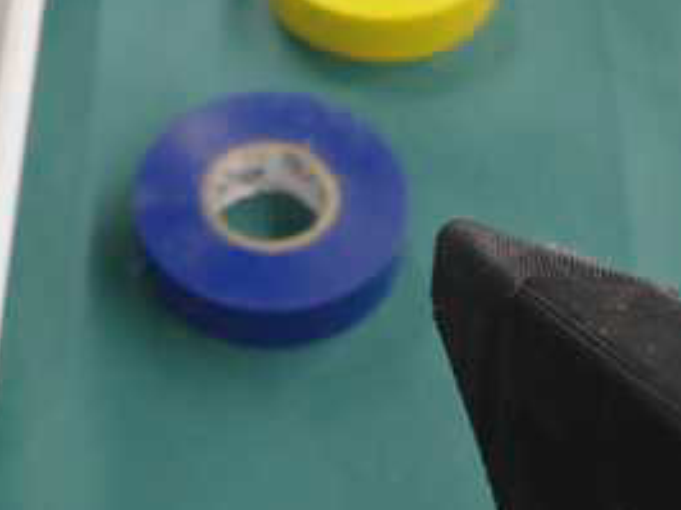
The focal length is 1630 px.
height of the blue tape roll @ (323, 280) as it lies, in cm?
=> About 2 cm
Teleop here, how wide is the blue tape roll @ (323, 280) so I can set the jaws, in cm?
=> About 7 cm
